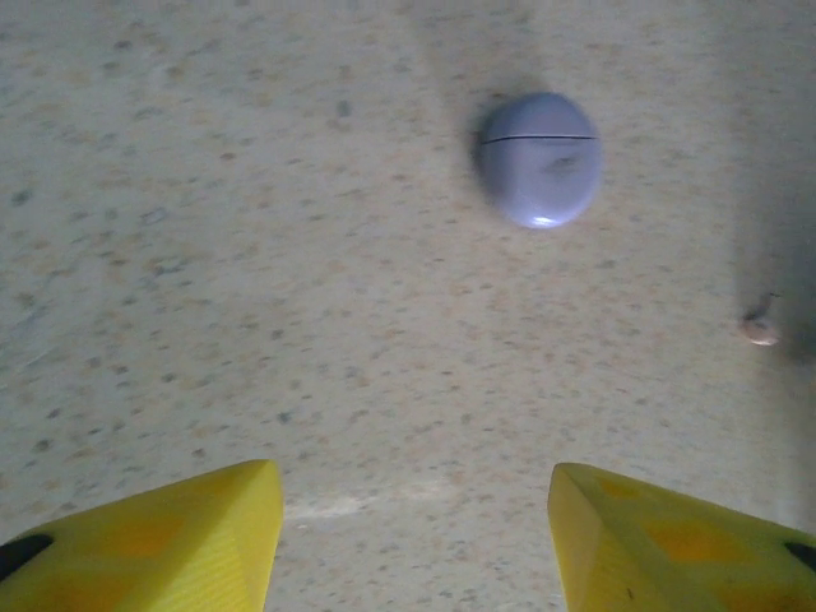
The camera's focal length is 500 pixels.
[request] The closed lavender charging case width?
[reply] The breadth of the closed lavender charging case is about 4.8 centimetres.
[request] Depth reading at the tiny pale earbud?
[reply] Relative to the camera, the tiny pale earbud sits at a depth of 27.0 centimetres.
[request] how far is the closed lavender charging case at (541, 160) from the tiny pale earbud at (761, 329) in real life
[reply] The vector from the tiny pale earbud to the closed lavender charging case has a length of 18.6 centimetres.
